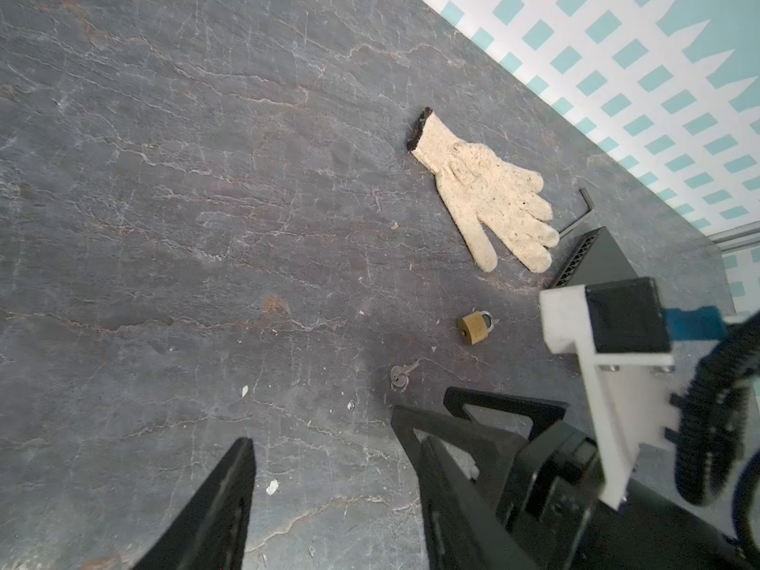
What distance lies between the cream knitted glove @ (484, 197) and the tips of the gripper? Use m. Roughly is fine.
approximately 0.35 m
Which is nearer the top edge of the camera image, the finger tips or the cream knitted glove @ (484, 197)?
the cream knitted glove @ (484, 197)
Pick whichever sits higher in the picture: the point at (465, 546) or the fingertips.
the fingertips
